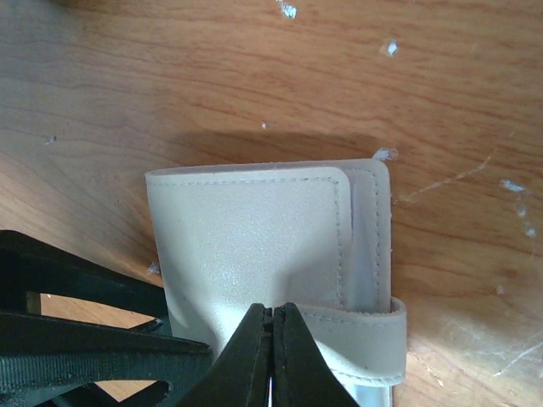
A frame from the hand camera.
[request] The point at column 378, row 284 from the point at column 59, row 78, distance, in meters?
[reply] 0.156
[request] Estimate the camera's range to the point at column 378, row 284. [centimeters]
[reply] 9.2
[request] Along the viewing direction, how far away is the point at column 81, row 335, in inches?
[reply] 3.5
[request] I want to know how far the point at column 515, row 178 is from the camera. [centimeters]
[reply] 8.1
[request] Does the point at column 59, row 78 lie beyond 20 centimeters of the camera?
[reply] no
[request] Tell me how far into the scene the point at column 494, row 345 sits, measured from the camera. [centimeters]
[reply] 9.1
